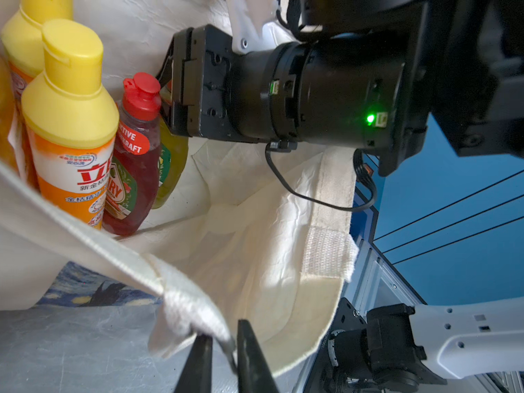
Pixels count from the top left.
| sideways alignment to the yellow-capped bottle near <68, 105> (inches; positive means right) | -3.7 |
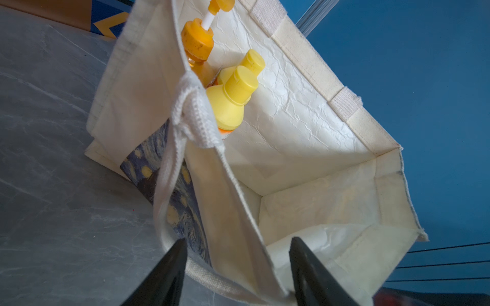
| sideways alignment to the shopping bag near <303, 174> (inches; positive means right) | 5.1 |
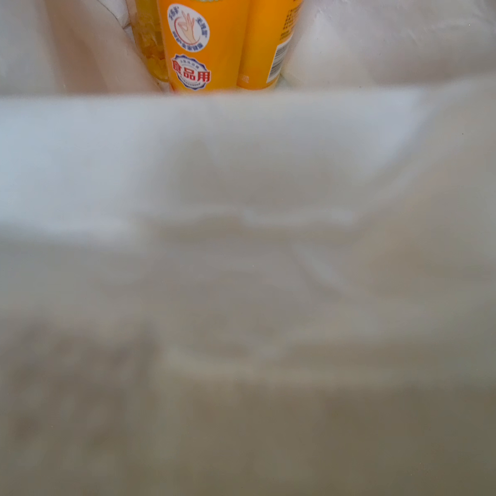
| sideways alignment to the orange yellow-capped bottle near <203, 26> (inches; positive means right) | -0.5 |
